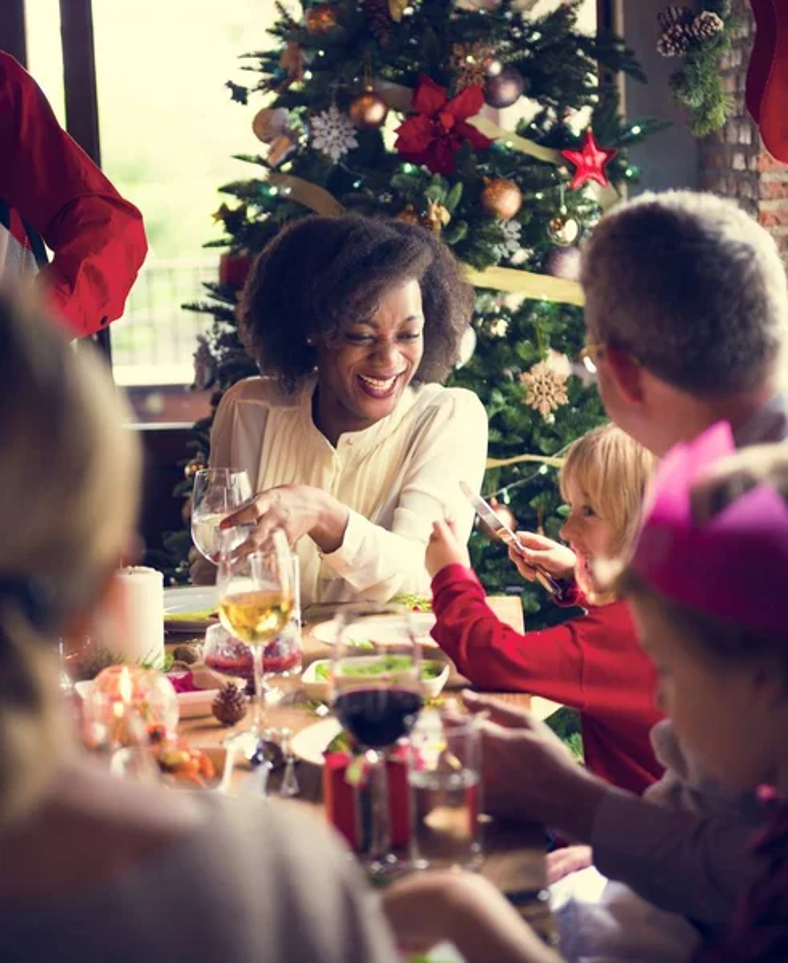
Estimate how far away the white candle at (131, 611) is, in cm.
197.1
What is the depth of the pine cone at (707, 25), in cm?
419.9
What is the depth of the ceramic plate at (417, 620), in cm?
216.3
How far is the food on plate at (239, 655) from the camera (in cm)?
182.9
